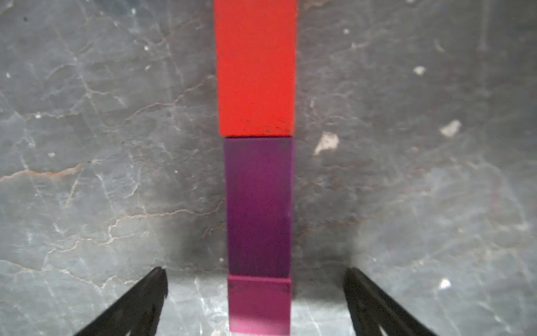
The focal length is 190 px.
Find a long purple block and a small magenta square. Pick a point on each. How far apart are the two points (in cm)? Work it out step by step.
Long purple block: pixel (258, 206), depth ≈ 7.8 cm
Small magenta square: pixel (259, 302), depth ≈ 8.7 cm
Offset across the image ≈ 4.3 cm
Depth offset = 8.7 - 7.8 = 0.9 cm
Distance = sqrt(offset across the image^2 + depth offset^2) = sqrt(4.3^2 + 0.9^2) = 4.4 cm
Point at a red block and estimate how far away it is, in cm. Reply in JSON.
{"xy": [256, 66], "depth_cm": 6.8}
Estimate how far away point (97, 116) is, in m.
0.092
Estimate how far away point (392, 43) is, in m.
0.076
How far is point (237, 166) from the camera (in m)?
0.076
